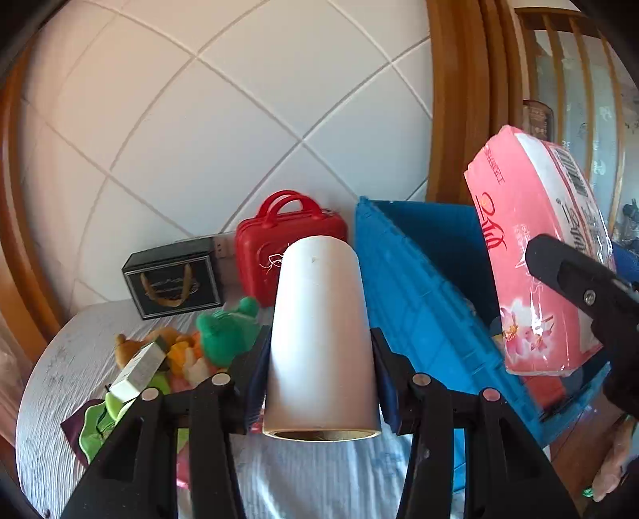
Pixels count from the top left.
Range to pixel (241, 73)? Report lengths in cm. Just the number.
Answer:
47.2
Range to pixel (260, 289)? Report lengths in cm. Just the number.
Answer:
60.3
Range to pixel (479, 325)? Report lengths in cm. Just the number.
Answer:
17.6
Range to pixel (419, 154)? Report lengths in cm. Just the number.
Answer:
73.5
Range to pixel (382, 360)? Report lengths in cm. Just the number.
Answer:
9.0
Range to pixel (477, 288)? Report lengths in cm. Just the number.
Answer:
60.2
